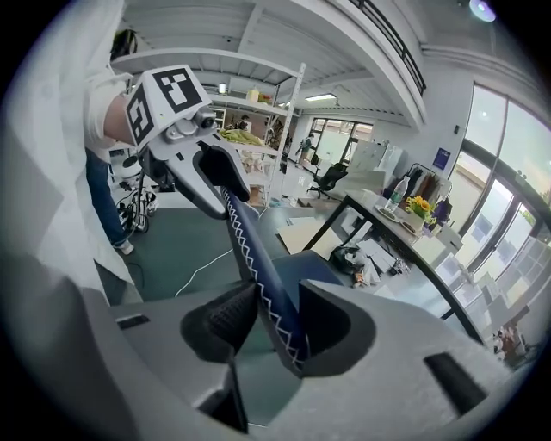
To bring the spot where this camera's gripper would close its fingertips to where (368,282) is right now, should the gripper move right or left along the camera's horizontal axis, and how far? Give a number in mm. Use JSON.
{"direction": "right", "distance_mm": 919}

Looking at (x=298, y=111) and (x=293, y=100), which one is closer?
(x=293, y=100)

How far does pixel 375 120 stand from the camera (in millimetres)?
2824

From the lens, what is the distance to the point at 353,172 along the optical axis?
3.178 metres

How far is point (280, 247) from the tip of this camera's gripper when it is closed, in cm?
116.8

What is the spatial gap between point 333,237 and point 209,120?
1.686 meters

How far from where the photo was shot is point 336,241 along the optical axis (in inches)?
58.96

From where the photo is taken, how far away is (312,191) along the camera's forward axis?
147.29 inches

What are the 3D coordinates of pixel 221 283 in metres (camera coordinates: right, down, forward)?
(-0.394, 0.482, 0.836)

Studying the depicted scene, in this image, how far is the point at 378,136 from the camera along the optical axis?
2878 millimetres

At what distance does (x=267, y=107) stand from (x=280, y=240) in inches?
53.17

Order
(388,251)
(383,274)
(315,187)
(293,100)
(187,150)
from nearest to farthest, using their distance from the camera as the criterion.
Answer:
(187,150)
(293,100)
(383,274)
(388,251)
(315,187)

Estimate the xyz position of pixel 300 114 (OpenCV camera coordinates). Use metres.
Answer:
(1.251, -5.422, 5.830)

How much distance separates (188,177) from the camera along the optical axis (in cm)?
12.8

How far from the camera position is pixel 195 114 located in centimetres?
11.7

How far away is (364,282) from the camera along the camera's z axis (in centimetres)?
104.5

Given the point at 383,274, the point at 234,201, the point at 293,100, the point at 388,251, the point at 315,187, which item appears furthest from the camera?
the point at 315,187

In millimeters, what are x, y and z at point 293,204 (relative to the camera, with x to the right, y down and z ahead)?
(358, -265, 2765)

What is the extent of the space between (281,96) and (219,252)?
5.752m

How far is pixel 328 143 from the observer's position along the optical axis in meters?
4.810

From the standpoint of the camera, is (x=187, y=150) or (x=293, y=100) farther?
(x=293, y=100)

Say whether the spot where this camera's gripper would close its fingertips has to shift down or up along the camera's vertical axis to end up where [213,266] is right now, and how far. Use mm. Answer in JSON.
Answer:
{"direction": "down", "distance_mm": 333}

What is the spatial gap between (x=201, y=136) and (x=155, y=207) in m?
1.588

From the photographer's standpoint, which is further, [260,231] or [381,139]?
[381,139]

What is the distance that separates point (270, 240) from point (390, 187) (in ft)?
10.690

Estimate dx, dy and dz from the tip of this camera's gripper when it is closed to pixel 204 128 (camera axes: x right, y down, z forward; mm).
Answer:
(-86, -167, 30)

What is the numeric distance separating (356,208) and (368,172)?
310.8cm
